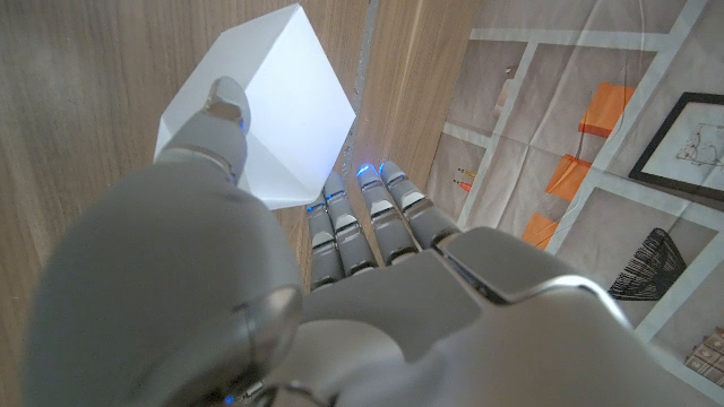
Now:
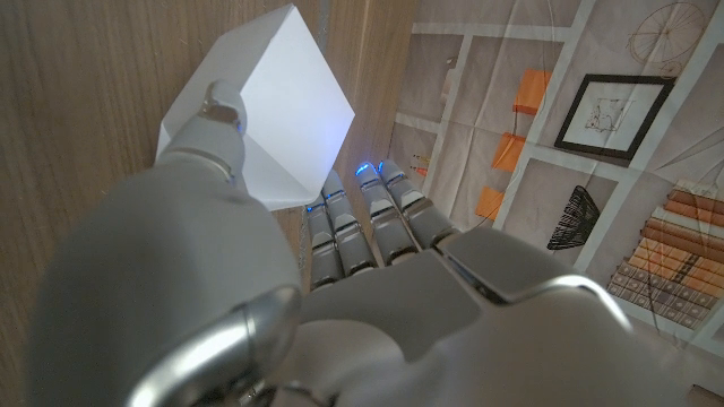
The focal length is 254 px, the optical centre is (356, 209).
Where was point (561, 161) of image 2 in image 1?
[637, 195]
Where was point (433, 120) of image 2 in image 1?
[484, 133]
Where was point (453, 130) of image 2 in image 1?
[504, 146]
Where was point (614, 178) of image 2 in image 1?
[713, 225]
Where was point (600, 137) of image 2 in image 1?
[696, 172]
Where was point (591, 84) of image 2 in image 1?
[690, 105]
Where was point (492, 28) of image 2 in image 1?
[563, 35]
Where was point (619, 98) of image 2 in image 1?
out of view
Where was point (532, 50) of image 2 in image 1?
[611, 60]
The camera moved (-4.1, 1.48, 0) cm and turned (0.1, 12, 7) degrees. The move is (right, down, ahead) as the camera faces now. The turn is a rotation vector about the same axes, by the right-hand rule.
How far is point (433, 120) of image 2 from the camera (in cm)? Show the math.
Same point in image 1: (484, 133)
Lens distortion: small
With the camera's turn undone = (484, 133) rotated by (-0.1, -12, -7) degrees = (414, 128)
Shift in x = 414 - 433 = -19 px
Pixels from centre = 414 - 356 = 58 px
Depth = (focal length * move right - pixels from centre * move ahead) / shift = (254 * (-4.1) - 58 * 0) / (-19) = (-1041.4 - 0) / (-19) = -1041.4 / (-19) = 54.8 cm
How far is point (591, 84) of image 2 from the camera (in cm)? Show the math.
Same point in image 1: (690, 105)
Lens distortion: small, but non-square pixels can throw off triangulation
Depth ≈ 38.3 cm
